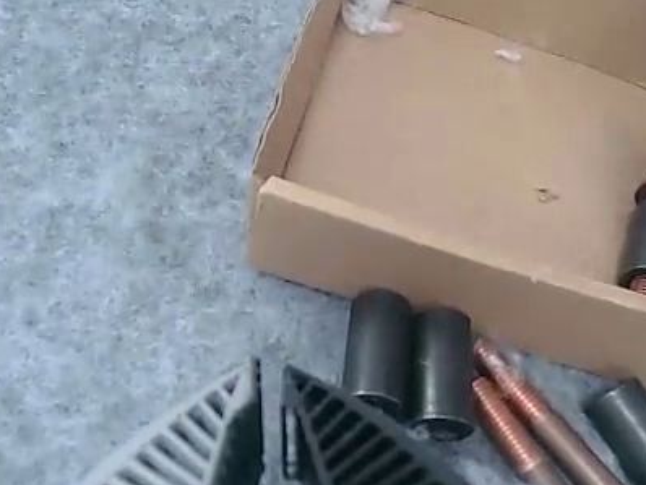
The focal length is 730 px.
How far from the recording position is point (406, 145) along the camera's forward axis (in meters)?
0.264

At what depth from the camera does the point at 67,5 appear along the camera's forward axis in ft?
0.917

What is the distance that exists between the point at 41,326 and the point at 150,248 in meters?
0.039

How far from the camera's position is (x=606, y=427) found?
0.207 m

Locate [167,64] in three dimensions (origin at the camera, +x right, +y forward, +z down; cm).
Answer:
(-5.6, 27.1, -6.4)

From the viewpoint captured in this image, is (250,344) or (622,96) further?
(622,96)

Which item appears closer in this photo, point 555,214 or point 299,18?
point 555,214

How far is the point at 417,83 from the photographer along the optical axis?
283mm

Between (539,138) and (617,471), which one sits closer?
(617,471)

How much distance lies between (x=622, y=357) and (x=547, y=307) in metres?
0.033

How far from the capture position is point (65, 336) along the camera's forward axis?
0.201m

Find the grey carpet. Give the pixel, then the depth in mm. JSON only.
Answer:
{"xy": [21, 138], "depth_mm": 239}

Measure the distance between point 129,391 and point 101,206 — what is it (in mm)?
63

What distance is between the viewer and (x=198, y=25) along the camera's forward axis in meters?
0.287

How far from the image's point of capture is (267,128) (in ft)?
0.667

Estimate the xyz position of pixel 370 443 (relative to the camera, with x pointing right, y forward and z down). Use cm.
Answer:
(0.7, 10.4, 2.9)

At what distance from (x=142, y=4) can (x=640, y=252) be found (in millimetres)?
203

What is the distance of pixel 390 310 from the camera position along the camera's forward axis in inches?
8.16
